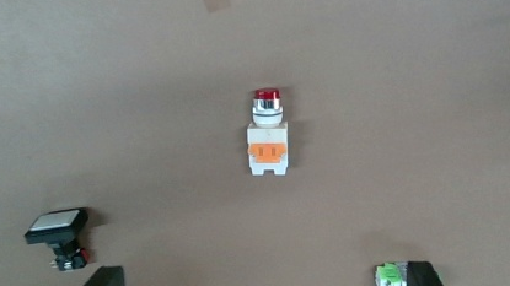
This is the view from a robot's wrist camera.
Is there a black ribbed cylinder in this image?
no
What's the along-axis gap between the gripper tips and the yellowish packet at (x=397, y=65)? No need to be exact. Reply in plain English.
I can't answer that: there isn't a yellowish packet in the photo.
